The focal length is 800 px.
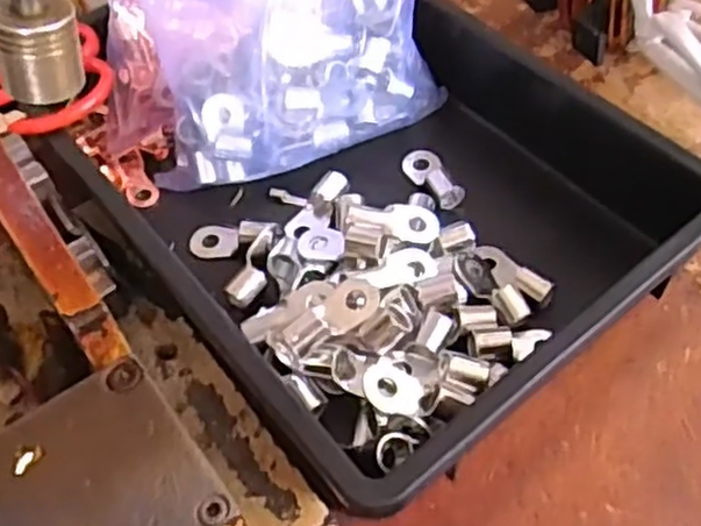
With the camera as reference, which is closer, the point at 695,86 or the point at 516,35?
the point at 695,86

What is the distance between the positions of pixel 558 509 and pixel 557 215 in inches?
6.93

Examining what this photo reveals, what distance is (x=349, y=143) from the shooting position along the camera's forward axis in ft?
1.580

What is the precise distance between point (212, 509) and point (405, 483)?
74mm

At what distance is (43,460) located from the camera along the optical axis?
302 mm

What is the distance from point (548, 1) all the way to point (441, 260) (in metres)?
0.247

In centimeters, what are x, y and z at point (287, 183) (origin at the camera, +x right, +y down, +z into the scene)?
(-3.7, -4.8, 48.2)

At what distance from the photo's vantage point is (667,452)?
1.233ft

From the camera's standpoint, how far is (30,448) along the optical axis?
0.995ft

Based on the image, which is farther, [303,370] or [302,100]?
[302,100]

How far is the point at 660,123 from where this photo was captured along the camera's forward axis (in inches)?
20.09

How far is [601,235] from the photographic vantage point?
0.444 m

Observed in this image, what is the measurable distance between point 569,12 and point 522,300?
0.244 m

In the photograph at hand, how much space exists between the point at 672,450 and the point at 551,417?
0.191ft

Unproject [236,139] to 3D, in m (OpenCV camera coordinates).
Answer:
(-0.065, -0.071, 0.457)

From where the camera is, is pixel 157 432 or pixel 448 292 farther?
pixel 448 292

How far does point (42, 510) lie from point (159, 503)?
4.2 cm

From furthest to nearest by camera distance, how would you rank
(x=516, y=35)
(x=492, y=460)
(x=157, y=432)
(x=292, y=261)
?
(x=516, y=35), (x=292, y=261), (x=492, y=460), (x=157, y=432)

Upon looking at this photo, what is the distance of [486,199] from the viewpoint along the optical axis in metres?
0.488

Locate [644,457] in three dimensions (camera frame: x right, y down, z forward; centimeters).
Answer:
(13.9, 9.2, 37.4)

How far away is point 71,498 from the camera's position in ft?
0.963

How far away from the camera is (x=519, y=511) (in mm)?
363

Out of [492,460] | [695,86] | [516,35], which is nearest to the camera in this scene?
[492,460]
